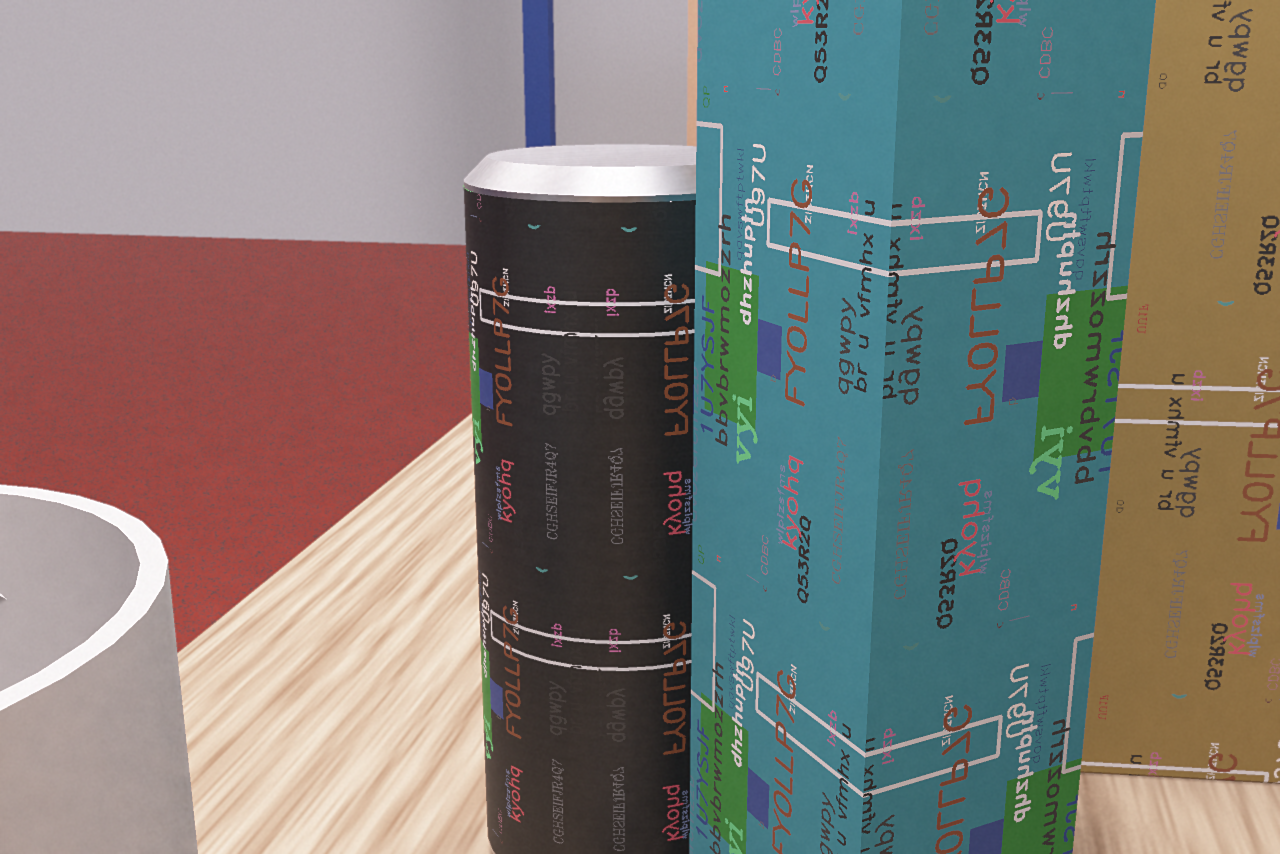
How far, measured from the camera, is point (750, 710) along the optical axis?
0.201 m

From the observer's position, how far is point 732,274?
0.190m

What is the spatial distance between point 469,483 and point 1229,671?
275mm

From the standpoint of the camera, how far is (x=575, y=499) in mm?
224

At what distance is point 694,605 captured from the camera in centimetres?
21.3

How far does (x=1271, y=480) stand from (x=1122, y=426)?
1.24 inches

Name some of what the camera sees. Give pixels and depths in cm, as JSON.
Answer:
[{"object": "can", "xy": [584, 492], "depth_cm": 22.3}]

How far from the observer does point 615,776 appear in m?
0.237

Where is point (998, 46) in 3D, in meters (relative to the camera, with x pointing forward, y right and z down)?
(0.158, 0.041, -0.044)

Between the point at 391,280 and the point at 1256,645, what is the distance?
4235mm

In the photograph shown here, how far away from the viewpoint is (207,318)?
3.801 m

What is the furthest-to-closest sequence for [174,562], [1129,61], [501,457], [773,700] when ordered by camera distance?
[174,562], [501,457], [773,700], [1129,61]

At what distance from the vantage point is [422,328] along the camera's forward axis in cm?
366.7

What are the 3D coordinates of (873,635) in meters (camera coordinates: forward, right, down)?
(0.171, 0.029, 0.026)

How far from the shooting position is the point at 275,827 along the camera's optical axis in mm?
276

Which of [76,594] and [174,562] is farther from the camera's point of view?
[174,562]

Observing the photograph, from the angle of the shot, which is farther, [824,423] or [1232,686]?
[1232,686]

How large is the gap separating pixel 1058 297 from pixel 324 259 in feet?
15.751
